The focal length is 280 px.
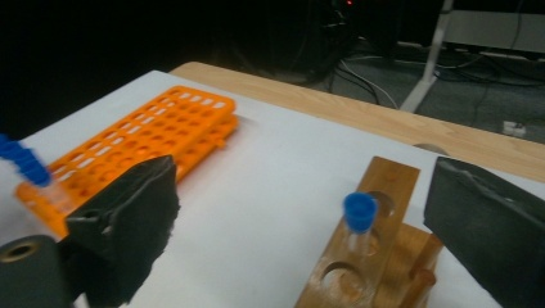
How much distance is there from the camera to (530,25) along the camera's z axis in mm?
1173

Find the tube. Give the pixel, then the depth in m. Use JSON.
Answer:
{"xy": [359, 214], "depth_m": 0.137}

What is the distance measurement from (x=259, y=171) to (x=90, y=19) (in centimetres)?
100.3

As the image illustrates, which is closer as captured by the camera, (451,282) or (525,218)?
(525,218)

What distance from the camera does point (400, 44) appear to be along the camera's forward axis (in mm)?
1965

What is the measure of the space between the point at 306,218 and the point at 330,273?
12.8 centimetres

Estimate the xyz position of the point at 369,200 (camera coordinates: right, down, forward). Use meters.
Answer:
(0.049, 0.024, 0.141)

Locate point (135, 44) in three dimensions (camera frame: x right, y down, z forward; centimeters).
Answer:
(-57.2, -45.9, 116.4)

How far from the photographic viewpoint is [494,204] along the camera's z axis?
0.067 m

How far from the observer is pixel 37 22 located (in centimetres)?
82.1

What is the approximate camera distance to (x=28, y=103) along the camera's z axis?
848 mm

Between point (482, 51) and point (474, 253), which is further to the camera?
point (482, 51)

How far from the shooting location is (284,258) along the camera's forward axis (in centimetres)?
25.5

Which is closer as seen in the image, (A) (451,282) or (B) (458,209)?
(B) (458,209)

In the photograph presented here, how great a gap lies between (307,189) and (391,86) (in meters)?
1.509

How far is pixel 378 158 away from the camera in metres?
0.216

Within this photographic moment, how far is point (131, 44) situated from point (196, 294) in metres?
1.189

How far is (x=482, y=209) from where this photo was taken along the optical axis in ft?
0.229
